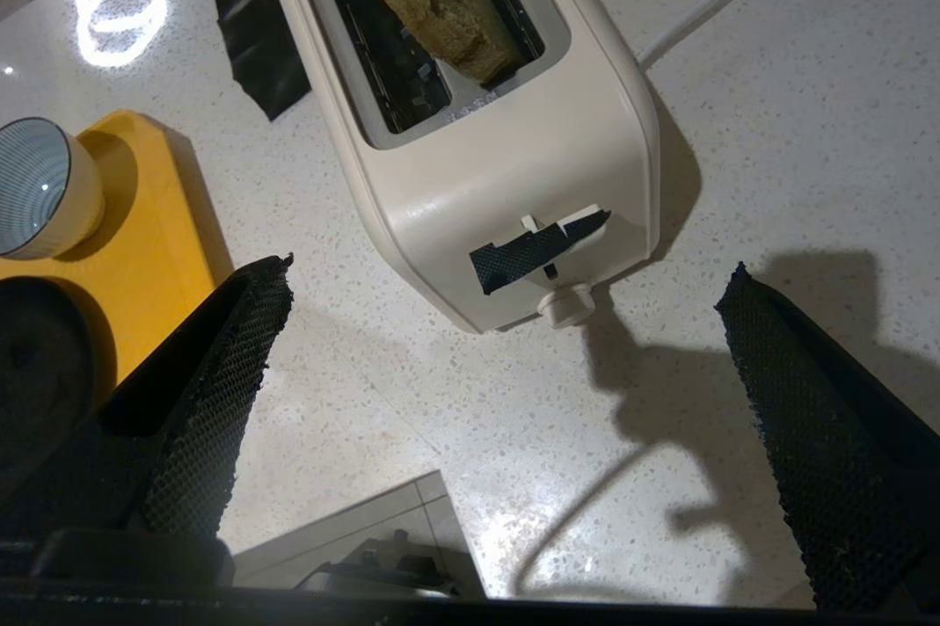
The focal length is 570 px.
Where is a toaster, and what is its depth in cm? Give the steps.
Location: (502, 174)
Opposite edges: (341, 163), (659, 163)
Size in the image = 659 - 341 = 318 px
True size ≈ 13.2 cm
Depth = focal length · true size / size in the image = 570 · 13.2 / 318 = 23.7 cm
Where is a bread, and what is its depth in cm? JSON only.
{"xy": [451, 20], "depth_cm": 19.0}
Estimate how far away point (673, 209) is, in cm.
36.5
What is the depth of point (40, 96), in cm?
55.4
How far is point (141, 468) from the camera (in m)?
0.07
